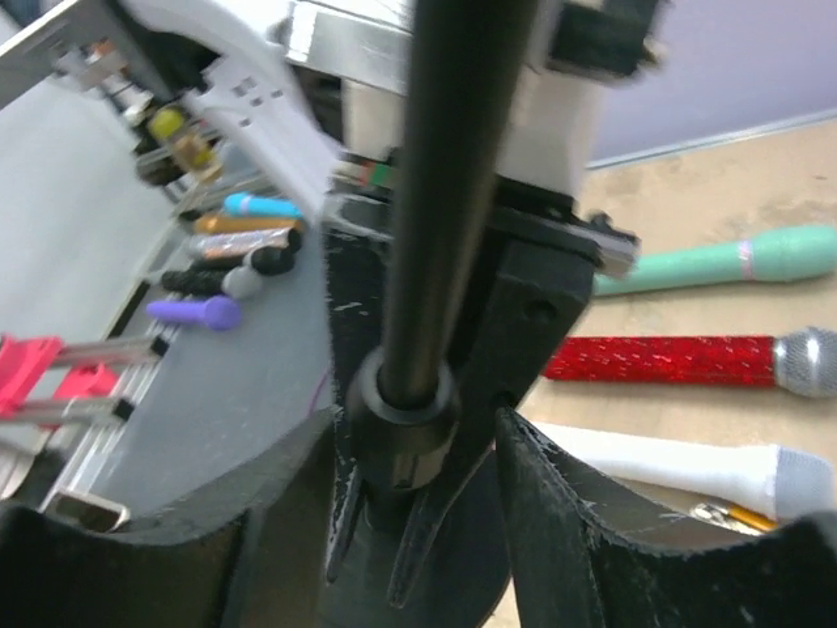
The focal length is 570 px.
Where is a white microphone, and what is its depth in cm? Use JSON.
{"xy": [772, 478], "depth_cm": 35.5}
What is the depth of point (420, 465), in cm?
11.7
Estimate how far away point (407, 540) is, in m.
0.170
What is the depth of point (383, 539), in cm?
17.7
